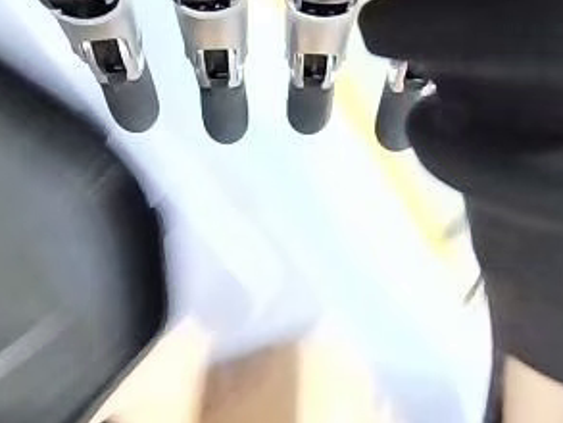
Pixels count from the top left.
sensor-to-spot at pixel x=421, y=8 distance (cm)	6
the spot at pixel x=510, y=272 distance from lens (cm)	7
the spot at pixel x=214, y=66 range from camera (cm)	16
